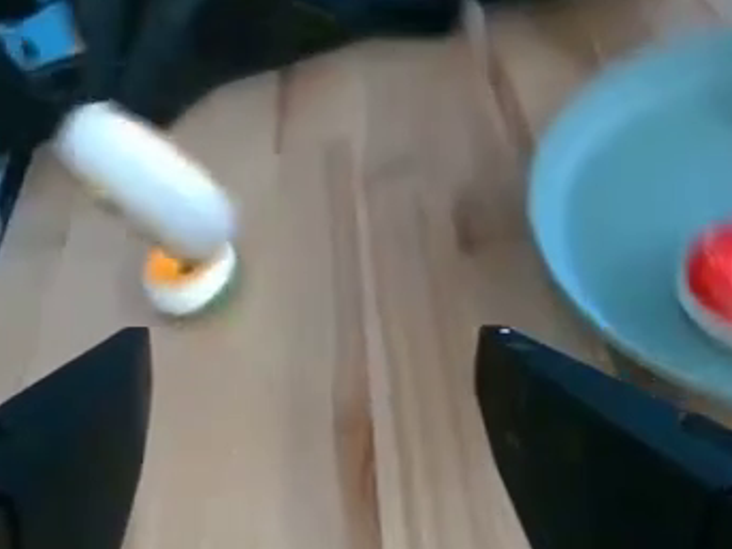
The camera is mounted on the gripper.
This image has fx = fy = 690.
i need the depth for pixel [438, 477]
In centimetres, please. 25.2
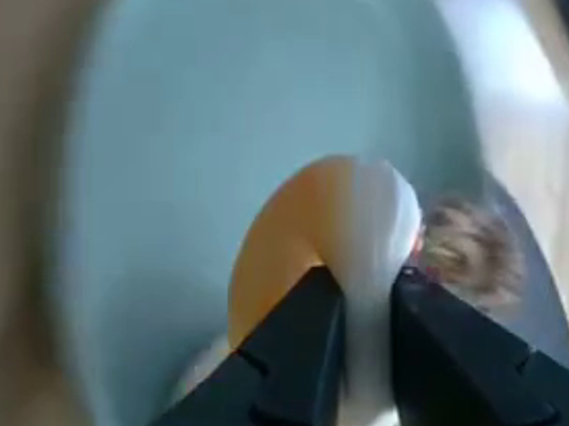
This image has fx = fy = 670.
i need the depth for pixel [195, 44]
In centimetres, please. 16.0
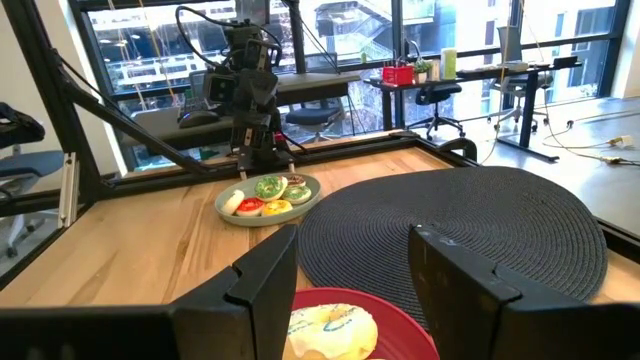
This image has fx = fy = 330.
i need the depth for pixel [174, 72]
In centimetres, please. 340.9
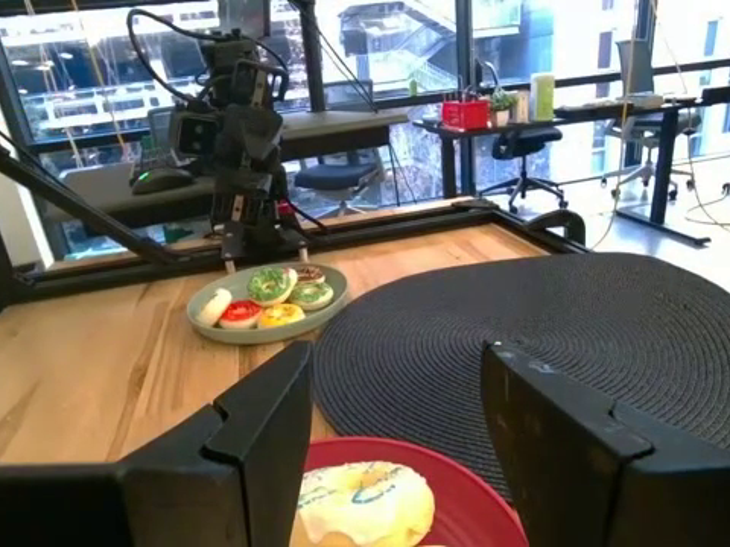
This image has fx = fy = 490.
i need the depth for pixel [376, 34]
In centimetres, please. 342.4
